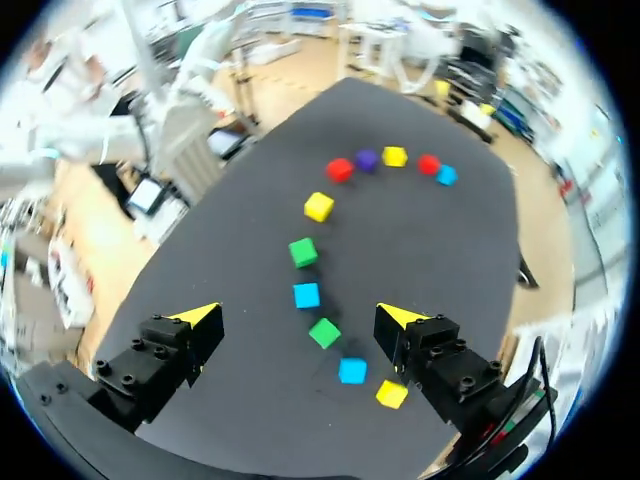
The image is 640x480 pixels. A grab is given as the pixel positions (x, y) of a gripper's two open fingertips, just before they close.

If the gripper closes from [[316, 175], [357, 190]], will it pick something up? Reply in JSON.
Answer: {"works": false, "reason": "slips"}

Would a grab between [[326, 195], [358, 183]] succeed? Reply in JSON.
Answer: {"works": false, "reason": "misses"}

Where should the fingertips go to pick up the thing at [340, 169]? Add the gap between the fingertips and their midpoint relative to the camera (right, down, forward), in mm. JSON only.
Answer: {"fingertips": [[318, 169], [359, 180]], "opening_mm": 80, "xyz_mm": [62, -107, 380]}

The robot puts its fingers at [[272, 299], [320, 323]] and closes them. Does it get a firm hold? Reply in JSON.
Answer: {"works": false, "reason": "slips"}

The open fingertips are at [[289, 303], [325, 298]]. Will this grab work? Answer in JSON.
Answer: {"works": true}

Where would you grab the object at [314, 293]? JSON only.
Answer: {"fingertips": [[288, 299], [324, 295]]}

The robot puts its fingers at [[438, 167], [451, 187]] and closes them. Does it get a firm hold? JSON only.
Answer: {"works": true}

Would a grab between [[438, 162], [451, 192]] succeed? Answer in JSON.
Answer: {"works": true}

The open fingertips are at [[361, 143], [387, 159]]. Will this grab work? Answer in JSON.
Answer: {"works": false, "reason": "misses"}

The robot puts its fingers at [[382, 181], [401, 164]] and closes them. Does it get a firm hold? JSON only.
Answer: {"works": false, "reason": "misses"}

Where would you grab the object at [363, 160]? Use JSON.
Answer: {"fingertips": [[353, 155], [378, 175]]}

